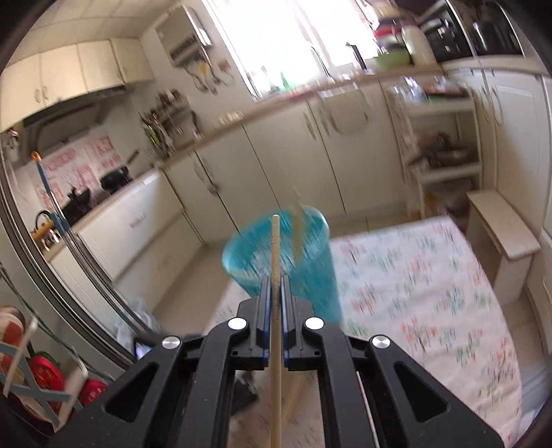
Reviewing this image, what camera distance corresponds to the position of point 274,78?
50.34 inches

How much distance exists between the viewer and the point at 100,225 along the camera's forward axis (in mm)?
845

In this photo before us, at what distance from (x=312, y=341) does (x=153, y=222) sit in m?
1.385

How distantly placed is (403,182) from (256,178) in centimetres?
81.1

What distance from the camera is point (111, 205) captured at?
928mm

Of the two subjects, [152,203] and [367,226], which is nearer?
[367,226]

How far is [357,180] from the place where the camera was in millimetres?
1026

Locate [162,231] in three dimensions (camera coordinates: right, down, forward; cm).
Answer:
(-76.4, 0.5, 127.6)

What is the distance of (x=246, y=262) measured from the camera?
0.279 m

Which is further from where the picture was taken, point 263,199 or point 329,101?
point 263,199

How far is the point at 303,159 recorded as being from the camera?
105.0cm

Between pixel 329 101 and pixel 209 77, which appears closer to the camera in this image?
pixel 329 101

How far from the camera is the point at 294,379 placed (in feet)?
0.764

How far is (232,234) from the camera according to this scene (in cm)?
150.0

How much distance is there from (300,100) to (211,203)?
0.862m

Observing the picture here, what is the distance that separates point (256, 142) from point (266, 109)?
190 millimetres

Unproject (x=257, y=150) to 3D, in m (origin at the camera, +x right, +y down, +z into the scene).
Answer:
(-0.102, -0.431, 1.084)

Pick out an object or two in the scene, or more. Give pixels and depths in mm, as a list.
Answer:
- single stick [275, 262]: 139 mm
